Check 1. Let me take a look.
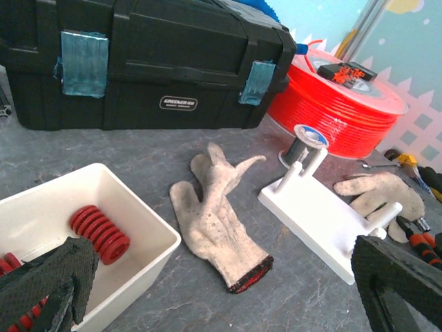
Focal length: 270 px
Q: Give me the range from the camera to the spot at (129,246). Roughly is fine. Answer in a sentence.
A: The spot at (129,246) has a depth from the camera of 256 mm.
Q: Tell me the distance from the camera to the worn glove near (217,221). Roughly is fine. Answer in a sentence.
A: The distance from the camera to the worn glove near (217,221) comes out to 296 mm.
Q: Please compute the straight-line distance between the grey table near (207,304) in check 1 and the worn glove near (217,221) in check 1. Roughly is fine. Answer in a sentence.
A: The vector from the grey table near (207,304) in check 1 to the worn glove near (217,221) in check 1 has a length of 83 mm.
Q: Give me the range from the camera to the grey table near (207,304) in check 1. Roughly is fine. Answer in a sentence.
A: The distance from the camera to the grey table near (207,304) in check 1 comes out to 253 mm.
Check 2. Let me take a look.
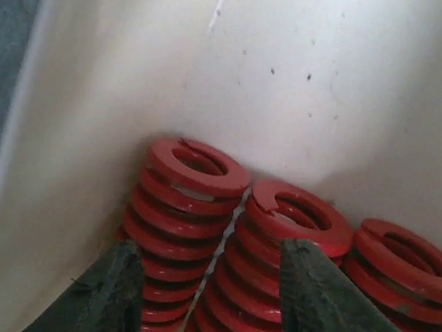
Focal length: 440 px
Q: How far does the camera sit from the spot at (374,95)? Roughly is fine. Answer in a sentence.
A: The camera is separated from the spot at (374,95) by 126 mm.
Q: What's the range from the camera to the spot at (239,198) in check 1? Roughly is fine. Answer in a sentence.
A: Seen from the camera, the spot at (239,198) in check 1 lies at a depth of 381 mm.
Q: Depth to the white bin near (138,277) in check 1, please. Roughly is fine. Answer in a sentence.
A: The picture puts the white bin near (138,277) in check 1 at a depth of 184 mm.
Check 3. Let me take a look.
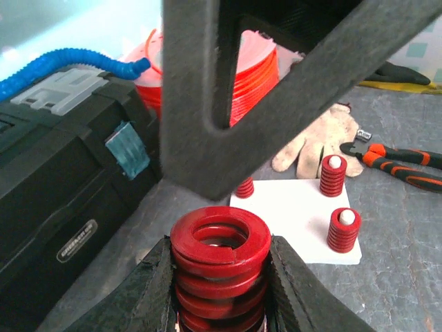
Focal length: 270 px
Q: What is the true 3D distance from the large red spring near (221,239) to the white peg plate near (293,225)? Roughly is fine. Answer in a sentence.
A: A straight line from the large red spring near (221,239) to the white peg plate near (293,225) would be 278 mm long.
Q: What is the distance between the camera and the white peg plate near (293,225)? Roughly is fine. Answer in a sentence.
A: The white peg plate near (293,225) lies at roughly 357 mm from the camera.
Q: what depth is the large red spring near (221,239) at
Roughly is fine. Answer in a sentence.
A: The large red spring near (221,239) appears at a camera distance of 99 mm.
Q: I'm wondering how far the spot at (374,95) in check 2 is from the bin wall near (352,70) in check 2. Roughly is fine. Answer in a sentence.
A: Between the bin wall near (352,70) in check 2 and the spot at (374,95) in check 2, the distance is 10 mm.
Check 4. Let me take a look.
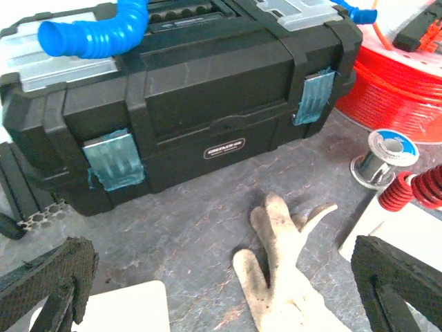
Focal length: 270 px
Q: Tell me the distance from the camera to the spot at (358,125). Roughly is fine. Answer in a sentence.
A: The distance from the camera to the spot at (358,125) is 478 mm.
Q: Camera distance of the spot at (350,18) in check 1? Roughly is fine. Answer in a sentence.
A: From the lens, the spot at (350,18) in check 1 is about 726 mm away.
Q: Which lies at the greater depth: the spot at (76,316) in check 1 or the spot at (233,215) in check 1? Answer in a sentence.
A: Comparing how far the spot at (76,316) in check 1 and the spot at (233,215) in check 1 are from the camera, the farther is the spot at (233,215) in check 1.
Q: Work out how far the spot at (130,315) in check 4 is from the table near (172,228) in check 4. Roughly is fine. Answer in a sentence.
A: The spot at (130,315) in check 4 and the table near (172,228) in check 4 sit about 132 mm from each other.
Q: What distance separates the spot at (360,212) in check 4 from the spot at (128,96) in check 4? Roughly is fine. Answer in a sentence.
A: The distance separating the spot at (360,212) in check 4 and the spot at (128,96) in check 4 is roughly 330 mm.
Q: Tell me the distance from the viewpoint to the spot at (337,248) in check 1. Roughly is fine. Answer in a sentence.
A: From the look of it, the spot at (337,248) in check 1 is 346 mm from the camera.
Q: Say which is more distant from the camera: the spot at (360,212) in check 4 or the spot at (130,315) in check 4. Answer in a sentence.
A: Of the spot at (360,212) in check 4 and the spot at (130,315) in check 4, the one sitting further away is the spot at (360,212) in check 4.
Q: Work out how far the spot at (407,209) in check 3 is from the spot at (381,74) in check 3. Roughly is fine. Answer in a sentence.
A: Going straight from the spot at (407,209) in check 3 to the spot at (381,74) in check 3 covers 346 mm.
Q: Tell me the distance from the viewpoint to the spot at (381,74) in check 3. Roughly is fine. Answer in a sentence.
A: Seen from the camera, the spot at (381,74) in check 3 lies at a depth of 569 mm.
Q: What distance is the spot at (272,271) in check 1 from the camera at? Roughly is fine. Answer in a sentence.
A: Seen from the camera, the spot at (272,271) in check 1 lies at a depth of 305 mm.
